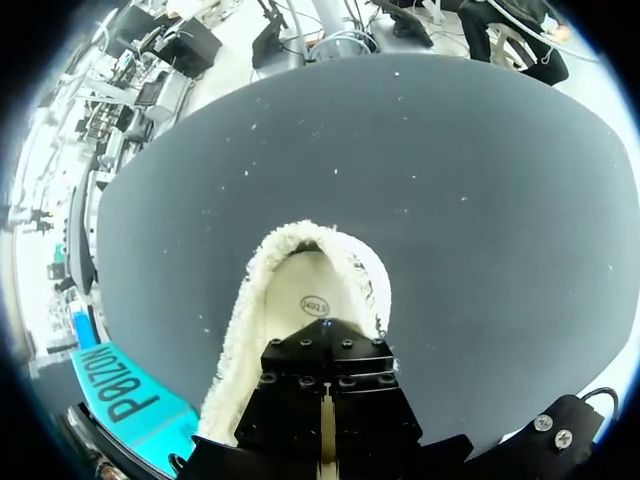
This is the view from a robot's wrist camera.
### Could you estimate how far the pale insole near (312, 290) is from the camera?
around 0.102 m

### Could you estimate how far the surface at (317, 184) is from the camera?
around 0.134 m

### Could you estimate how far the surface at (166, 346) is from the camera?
around 0.178 m

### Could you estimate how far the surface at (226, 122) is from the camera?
around 0.154 m

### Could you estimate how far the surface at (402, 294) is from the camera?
around 0.122 m

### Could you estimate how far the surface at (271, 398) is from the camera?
around 0.058 m

